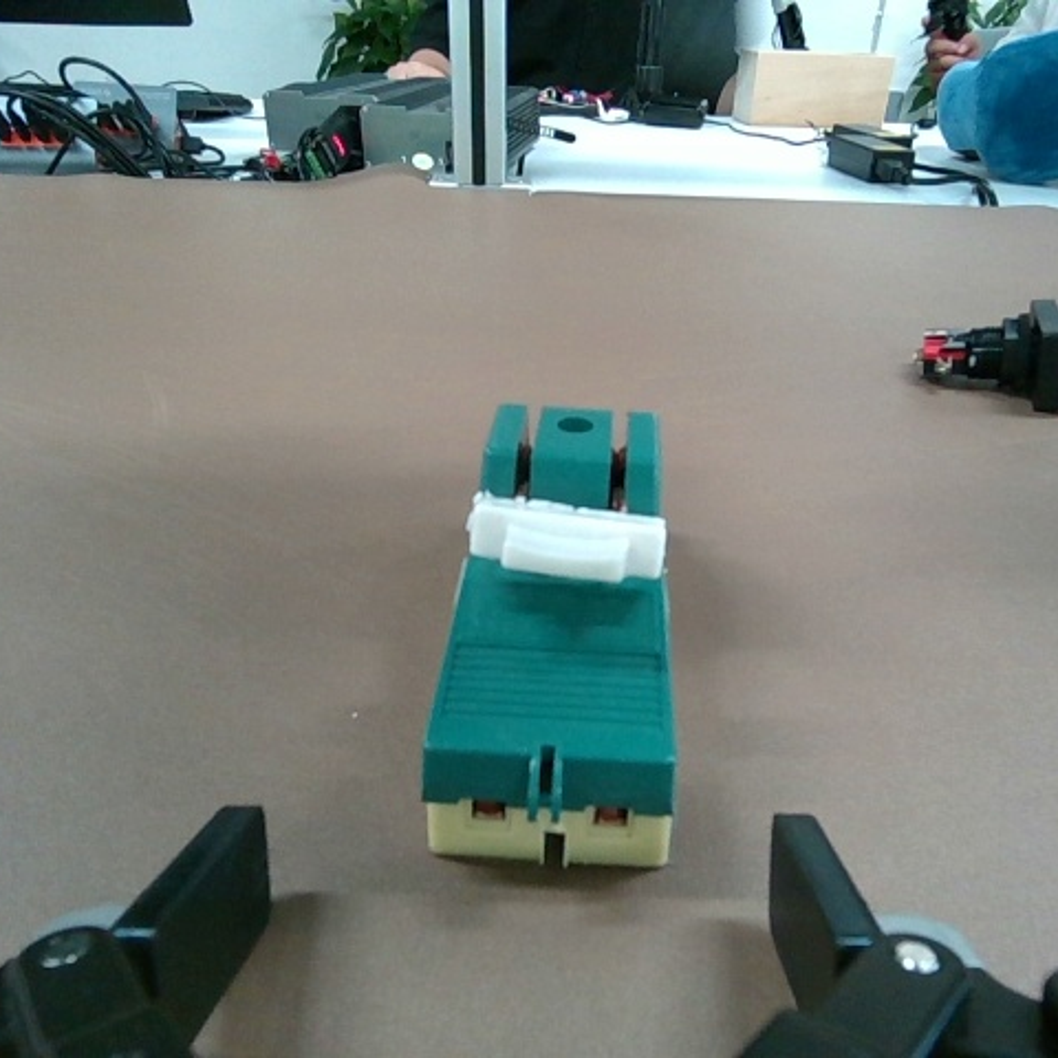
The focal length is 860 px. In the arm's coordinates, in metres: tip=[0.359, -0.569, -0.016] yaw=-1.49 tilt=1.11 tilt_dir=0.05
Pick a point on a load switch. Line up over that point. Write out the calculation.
Load switch: at (558, 662)
Spot straight below the gripper: (519, 861)
Error right in the picture ≈ 0.006 m
Error up in the picture ≈ 0.018 m
Picture right, in the arm's axes = (cos(yaw), sin(yaw)) = (cos(-1.49), sin(-1.49)) = (0.081, -0.997)
Picture up, in the arm's axes = (-sin(yaw), cos(yaw)) = (0.997, 0.081)
Move = error right * picture right + error up * picture up = 0.006 * (0.081, -0.997) + 0.018 * (0.997, 0.081) = (0.018, -0.005) m
Goal = tip + move = (0.359, -0.569) + (0.018, -0.005) = (0.377, -0.574) m
Length of the move = sqrt(0.018^2 + (-0.005)^2) = 0.019 m
Lined up already (within 0.02 m)? 0.019 < 0.02, so yes
